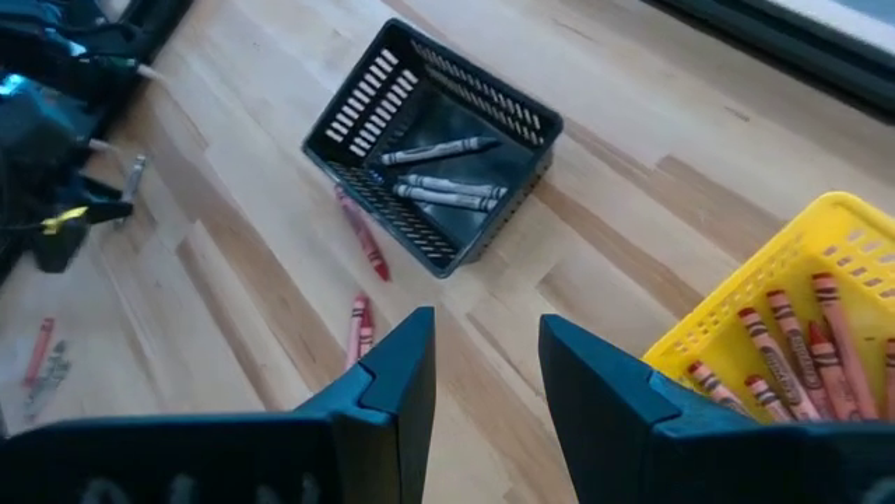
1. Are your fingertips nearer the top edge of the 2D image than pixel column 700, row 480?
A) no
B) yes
B
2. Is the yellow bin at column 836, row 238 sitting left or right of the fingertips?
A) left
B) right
B
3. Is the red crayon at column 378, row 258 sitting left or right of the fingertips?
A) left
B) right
A
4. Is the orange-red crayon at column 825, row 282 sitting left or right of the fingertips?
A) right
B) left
A
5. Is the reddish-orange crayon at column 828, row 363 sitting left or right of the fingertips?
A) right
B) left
A
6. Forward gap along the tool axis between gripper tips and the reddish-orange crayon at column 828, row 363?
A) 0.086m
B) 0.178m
A
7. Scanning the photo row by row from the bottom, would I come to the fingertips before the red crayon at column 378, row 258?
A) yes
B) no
A
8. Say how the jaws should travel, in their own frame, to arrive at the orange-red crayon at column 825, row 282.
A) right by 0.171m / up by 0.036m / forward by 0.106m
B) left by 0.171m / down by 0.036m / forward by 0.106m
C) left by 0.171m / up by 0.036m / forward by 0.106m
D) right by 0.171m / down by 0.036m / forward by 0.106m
D
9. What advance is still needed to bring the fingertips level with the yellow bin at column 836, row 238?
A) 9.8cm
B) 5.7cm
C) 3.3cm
A
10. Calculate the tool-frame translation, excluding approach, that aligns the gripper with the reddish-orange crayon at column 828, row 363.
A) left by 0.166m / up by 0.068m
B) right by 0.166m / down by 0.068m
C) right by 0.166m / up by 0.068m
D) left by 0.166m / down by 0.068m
B
